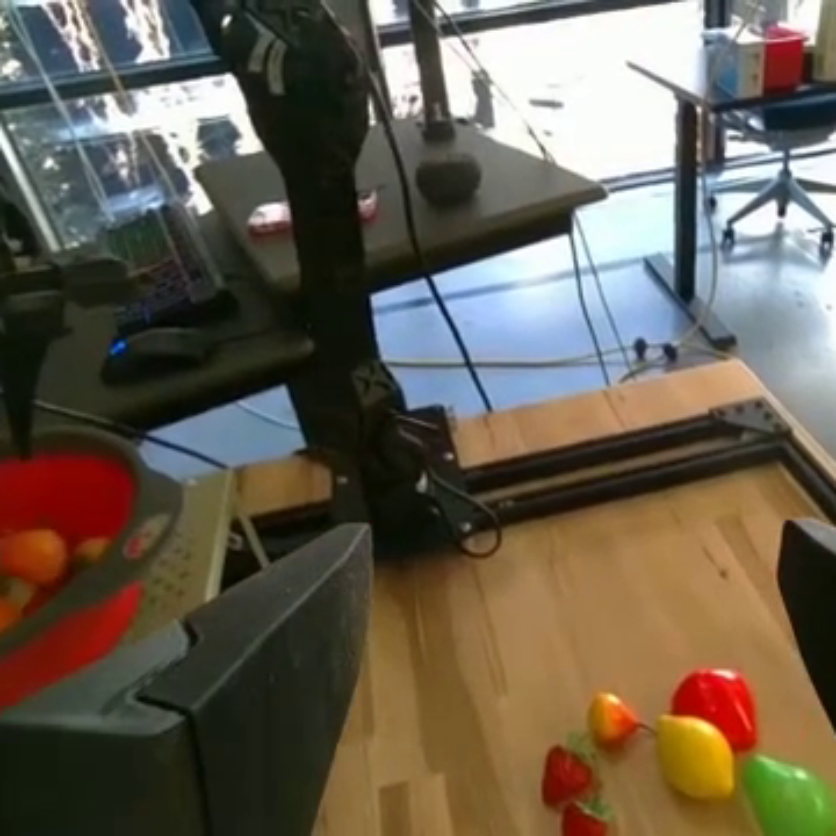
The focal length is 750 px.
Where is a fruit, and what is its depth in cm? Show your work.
Location: (697, 762)
Opposite edges: (660, 757), (732, 757)
Apparent span = 732 - 660 = 72 px
Physical span ≈ 4.4 cm
Distance = focal length · physical span / apparent span = 750 · 4.4 / 72 = 45.8 cm
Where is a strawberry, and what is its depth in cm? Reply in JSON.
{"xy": [567, 779], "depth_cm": 46.7}
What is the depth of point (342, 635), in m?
0.09
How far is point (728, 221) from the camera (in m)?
3.27
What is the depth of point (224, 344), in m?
0.90
